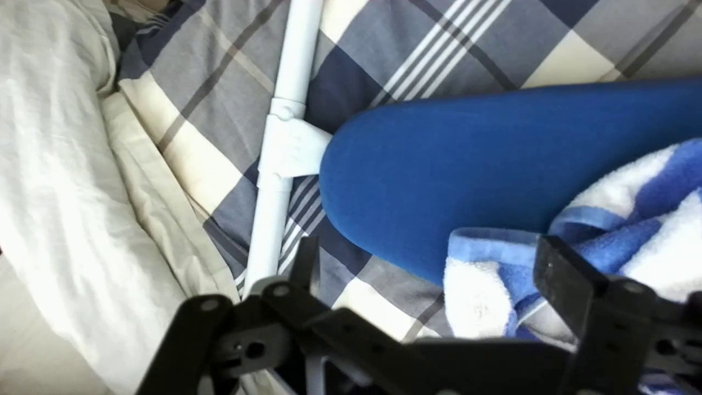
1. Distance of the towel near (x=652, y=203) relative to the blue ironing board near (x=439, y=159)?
Somewhere around 16.1 centimetres.
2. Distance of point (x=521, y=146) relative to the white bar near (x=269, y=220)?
Somewhere around 23.6 centimetres.
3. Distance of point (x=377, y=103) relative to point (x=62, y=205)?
Somewhere around 28.6 centimetres.
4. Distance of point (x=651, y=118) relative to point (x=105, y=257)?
Somewhere around 46.9 centimetres.
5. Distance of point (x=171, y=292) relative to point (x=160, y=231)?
Somewhere around 5.6 centimetres.
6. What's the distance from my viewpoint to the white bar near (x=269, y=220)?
Approximately 38.6 centimetres.
